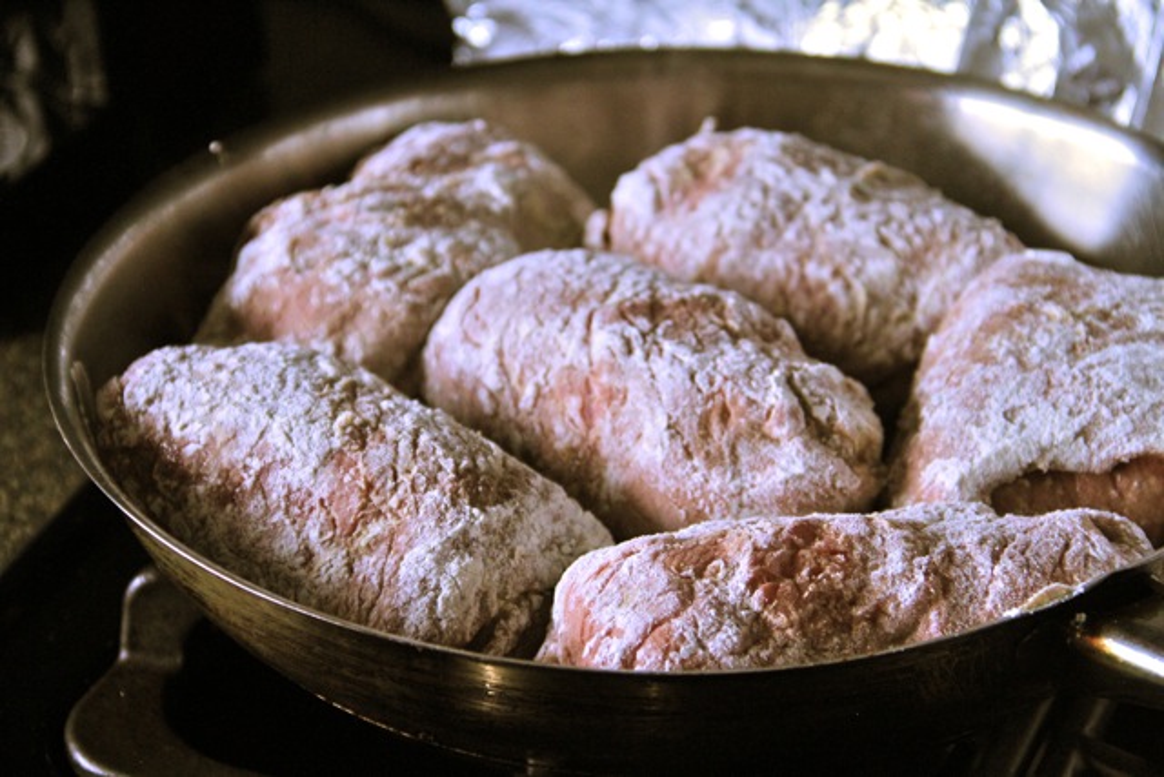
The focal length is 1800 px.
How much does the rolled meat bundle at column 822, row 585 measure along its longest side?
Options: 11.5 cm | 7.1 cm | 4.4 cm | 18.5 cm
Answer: 11.5 cm
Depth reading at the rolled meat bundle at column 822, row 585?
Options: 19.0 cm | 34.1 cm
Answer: 34.1 cm
